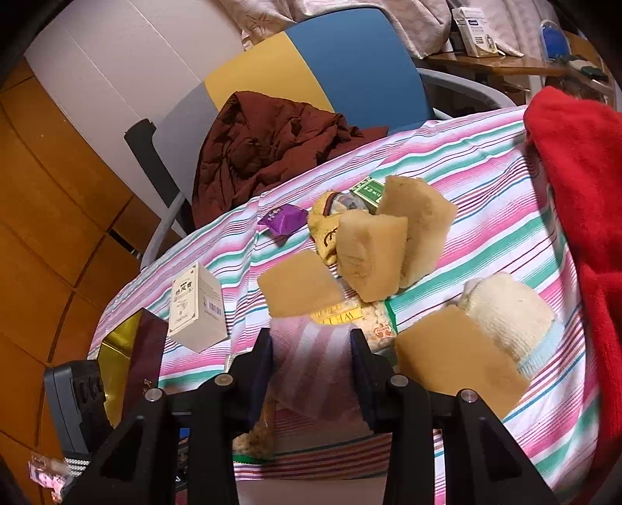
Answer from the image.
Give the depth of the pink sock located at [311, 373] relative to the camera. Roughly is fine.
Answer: 10 cm
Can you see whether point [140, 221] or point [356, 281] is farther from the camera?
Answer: Point [140, 221]
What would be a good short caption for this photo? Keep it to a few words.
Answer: Gripper over a cluttered striped tablecloth
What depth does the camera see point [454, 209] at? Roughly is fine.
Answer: 16 cm
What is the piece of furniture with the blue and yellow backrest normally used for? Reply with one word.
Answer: Sitting
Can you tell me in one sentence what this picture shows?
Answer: A black gripper reaches over a table with a striped cloth, where tan sponge-like blocks, rolled fabric bundles, small packets and boxes are scattered, with a chair behind it.
